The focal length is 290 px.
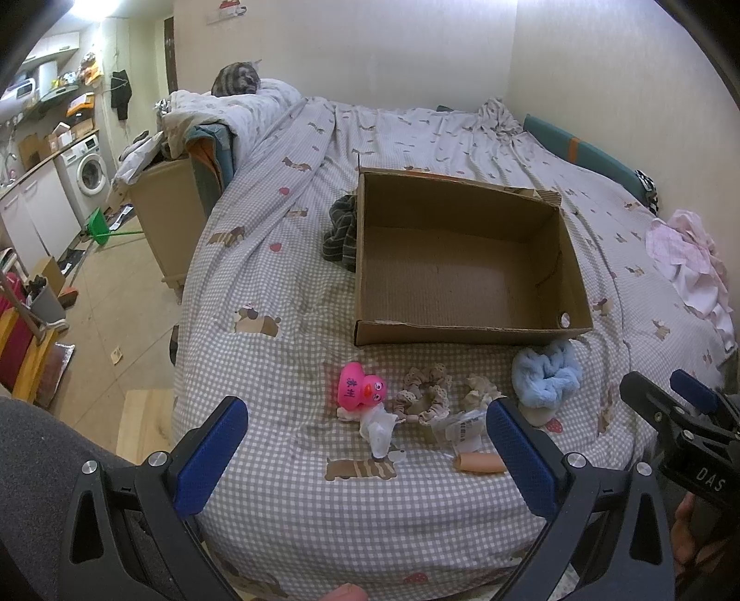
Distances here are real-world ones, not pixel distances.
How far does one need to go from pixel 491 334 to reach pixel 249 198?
49.6 cm

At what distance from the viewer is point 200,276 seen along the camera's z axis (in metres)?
0.41

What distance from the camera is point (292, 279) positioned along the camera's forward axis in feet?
1.28

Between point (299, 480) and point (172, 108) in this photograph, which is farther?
point (172, 108)

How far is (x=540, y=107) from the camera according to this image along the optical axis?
1.11 metres

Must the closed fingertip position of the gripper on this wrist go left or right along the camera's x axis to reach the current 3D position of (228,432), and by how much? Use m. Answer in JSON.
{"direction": "left", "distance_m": 0.050}

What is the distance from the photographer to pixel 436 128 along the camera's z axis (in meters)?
1.13

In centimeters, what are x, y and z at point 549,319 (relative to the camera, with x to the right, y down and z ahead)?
(26.2, 0.6, 35.0)

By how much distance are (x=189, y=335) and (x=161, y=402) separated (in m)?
0.42

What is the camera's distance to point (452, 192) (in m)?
0.33

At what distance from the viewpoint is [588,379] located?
0.925ft

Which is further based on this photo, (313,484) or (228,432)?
(313,484)

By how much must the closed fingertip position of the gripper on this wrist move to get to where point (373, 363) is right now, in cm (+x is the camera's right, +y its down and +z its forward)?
(0.7, 1.6, 16.5)

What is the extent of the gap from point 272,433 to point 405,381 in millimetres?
144

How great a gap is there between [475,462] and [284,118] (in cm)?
104.0

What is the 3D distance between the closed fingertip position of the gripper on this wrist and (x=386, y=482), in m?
0.14

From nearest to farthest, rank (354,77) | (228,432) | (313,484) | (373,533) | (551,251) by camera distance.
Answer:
(228,432), (373,533), (313,484), (551,251), (354,77)

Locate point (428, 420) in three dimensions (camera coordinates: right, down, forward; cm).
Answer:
(5.6, 9.4, 24.0)

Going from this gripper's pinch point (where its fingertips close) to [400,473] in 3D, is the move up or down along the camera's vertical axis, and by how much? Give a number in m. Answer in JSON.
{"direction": "down", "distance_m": 0.105}

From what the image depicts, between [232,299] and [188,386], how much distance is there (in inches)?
5.40

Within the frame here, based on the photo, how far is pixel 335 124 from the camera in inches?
35.16

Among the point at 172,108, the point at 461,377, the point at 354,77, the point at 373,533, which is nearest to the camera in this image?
the point at 373,533

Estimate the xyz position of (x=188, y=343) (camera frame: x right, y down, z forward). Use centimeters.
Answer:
(-25.4, 4.1, 34.7)

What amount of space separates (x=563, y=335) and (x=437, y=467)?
20.2cm

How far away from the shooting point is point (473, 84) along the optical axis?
127.9cm

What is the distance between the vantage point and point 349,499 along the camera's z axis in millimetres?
198

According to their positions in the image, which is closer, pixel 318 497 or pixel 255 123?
pixel 318 497
